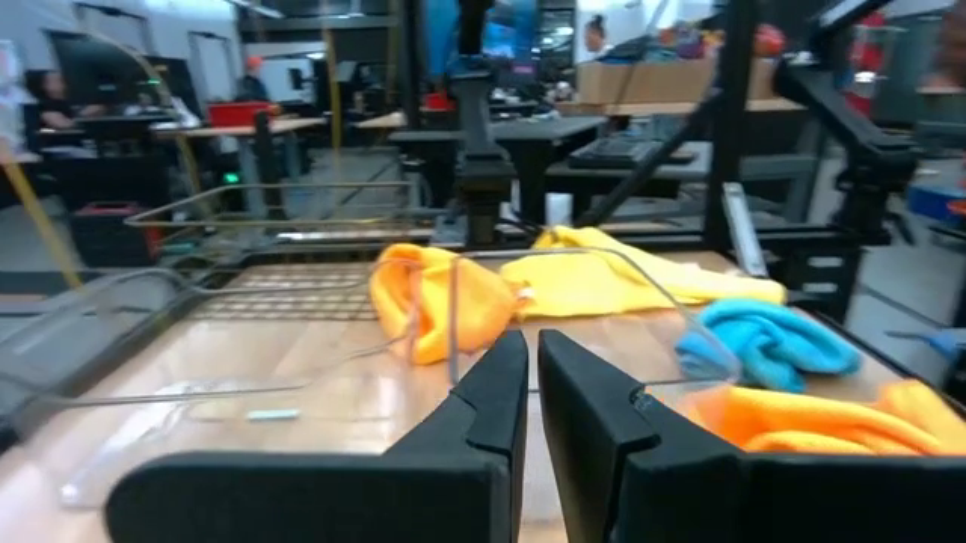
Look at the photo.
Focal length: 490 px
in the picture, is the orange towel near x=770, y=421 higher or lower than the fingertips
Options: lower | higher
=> lower
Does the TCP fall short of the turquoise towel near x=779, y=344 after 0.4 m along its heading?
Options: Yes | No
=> No
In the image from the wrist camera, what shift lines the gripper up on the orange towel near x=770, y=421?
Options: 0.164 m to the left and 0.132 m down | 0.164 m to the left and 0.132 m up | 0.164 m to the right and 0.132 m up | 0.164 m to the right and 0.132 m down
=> 0.164 m to the right and 0.132 m down
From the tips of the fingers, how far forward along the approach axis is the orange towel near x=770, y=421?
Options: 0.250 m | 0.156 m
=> 0.156 m
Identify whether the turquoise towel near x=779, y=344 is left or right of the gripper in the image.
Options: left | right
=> right
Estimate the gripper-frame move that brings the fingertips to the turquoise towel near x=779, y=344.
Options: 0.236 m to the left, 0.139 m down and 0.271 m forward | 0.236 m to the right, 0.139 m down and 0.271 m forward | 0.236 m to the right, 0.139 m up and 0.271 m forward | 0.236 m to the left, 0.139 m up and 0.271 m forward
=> 0.236 m to the right, 0.139 m down and 0.271 m forward
